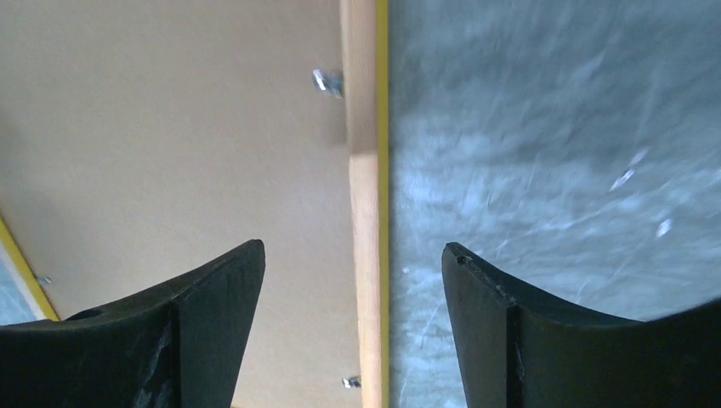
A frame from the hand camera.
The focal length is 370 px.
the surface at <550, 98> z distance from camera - 0.159 metres
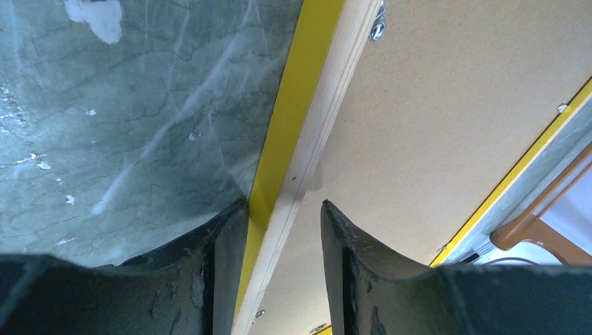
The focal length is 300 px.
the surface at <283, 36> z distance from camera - 0.105 metres
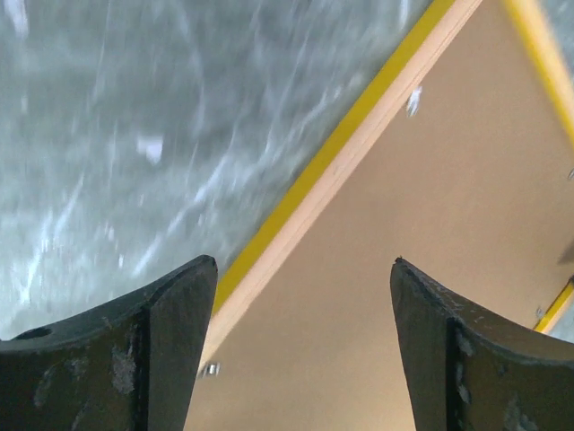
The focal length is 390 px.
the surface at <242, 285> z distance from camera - 0.237 metres
